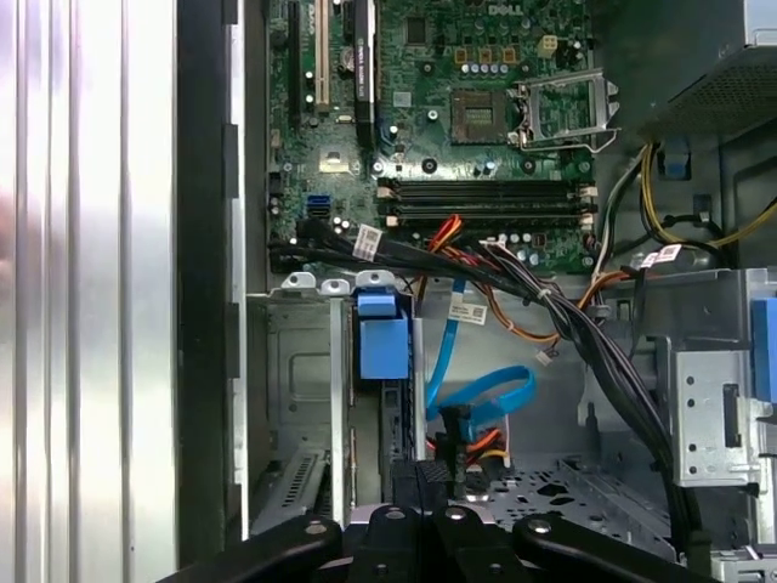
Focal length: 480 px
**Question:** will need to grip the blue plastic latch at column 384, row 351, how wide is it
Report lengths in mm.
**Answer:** 21 millimeters

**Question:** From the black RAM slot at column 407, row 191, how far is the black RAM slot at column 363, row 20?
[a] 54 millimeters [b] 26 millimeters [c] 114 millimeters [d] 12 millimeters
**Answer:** [c]

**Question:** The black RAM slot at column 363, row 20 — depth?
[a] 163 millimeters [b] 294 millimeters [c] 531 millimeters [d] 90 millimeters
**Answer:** [b]

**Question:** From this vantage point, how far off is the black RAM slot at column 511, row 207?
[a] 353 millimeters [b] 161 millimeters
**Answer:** [a]

